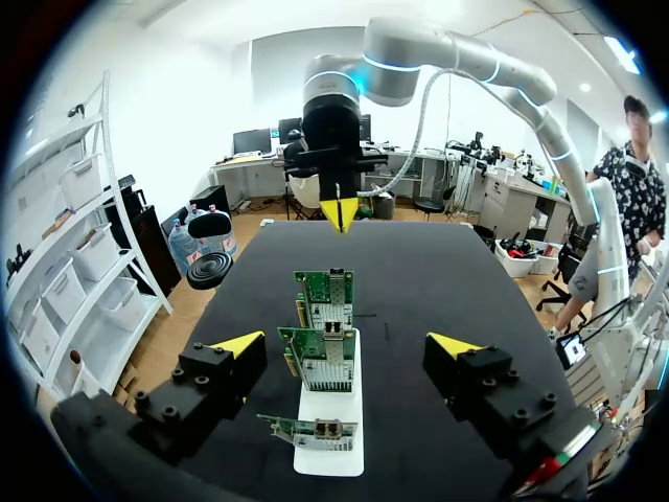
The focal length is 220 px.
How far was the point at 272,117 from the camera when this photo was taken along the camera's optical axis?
2542 millimetres

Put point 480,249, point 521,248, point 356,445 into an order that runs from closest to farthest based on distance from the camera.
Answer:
1. point 356,445
2. point 480,249
3. point 521,248

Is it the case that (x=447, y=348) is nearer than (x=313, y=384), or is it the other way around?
(x=447, y=348)

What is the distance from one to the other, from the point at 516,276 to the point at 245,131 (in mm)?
3752

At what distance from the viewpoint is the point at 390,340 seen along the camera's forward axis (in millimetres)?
326

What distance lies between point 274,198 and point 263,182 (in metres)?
0.297

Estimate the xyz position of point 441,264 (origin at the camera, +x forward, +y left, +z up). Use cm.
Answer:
(48.9, -23.2, -2.0)

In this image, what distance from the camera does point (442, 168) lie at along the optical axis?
7.923 ft

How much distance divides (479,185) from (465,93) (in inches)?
54.43

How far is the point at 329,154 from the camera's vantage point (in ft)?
0.846

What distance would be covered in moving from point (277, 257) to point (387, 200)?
1969mm

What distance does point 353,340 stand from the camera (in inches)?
6.76

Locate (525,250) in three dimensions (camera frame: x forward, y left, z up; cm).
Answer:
(148.1, -162.3, 4.7)

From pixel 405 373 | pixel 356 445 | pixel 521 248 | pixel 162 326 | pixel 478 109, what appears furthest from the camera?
pixel 478 109

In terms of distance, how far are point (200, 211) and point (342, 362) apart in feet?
6.953

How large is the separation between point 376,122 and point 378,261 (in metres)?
2.589

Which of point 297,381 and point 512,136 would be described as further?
point 512,136

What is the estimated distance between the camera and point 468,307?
0.369m

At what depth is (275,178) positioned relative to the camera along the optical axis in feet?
9.818

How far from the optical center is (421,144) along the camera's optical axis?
8.339 feet

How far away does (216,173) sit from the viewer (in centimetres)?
231.7

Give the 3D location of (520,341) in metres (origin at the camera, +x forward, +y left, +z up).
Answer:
(0.285, -0.323, -0.158)
